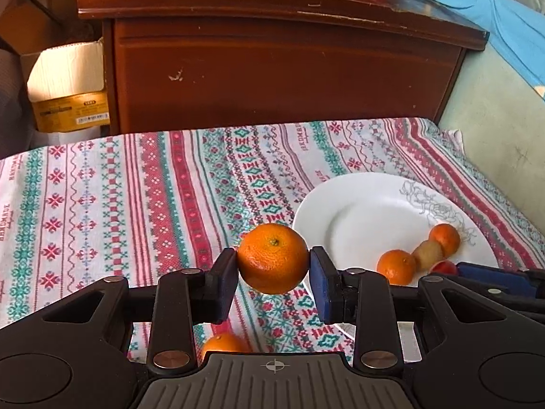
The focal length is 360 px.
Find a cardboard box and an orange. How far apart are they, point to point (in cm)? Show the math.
Cardboard box: at (65, 77), depth ≈ 41.0 cm
Orange: at (274, 257), depth ≈ 13.9 cm
Difference in the image plane ≈ 32.9 cm
Depth difference = 41.0 - 13.9 = 27.1 cm
Straight-line distance = sqrt(difference in the image plane^2 + depth difference^2) = sqrt(32.9^2 + 27.1^2) = 42.6 cm
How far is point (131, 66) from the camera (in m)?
0.320
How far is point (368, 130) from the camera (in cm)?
43.8
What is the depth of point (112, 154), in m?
0.320
